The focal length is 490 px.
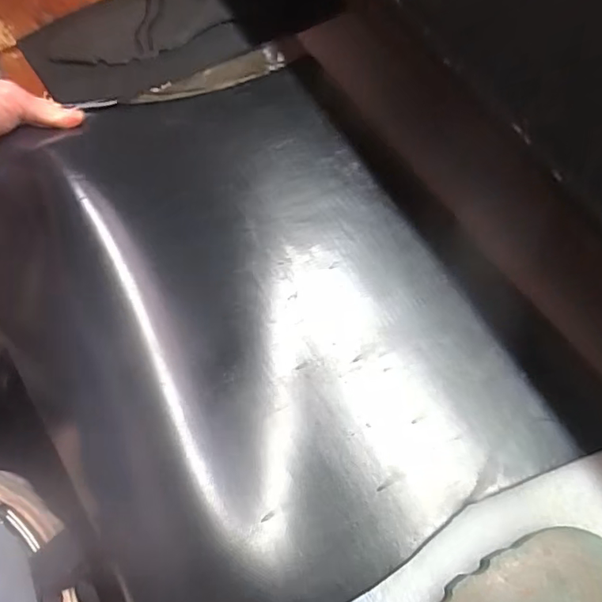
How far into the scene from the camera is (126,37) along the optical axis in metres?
0.60

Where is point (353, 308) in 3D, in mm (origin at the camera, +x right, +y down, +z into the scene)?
(44, 8, 422)

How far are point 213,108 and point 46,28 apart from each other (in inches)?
10.71

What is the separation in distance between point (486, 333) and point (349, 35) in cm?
32.9

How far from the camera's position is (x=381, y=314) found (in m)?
0.42

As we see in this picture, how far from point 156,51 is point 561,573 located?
2.088 feet

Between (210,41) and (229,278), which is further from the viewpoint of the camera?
(210,41)

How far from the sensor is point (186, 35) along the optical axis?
23.52 inches

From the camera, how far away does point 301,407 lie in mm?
376

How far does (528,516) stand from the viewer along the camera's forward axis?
348mm

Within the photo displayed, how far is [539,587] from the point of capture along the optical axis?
12.04 inches

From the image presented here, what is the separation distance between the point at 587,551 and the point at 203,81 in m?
0.52

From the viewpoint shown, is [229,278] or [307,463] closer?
[307,463]

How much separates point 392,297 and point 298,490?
18.0 cm

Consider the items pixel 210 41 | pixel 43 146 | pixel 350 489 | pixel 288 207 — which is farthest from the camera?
pixel 210 41

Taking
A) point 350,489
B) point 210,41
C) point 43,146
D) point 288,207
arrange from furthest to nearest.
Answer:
point 210,41 → point 288,207 → point 43,146 → point 350,489

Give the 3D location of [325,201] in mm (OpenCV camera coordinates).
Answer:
(22, -91, 474)

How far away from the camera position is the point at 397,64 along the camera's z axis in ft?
1.61

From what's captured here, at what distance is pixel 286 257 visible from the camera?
1.451 feet

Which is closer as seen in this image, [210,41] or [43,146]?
[43,146]

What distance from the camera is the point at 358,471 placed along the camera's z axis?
0.36 m

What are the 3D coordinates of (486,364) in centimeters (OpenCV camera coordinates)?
(14.8, 5.2, 39.8)

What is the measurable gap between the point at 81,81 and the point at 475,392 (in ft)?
1.79
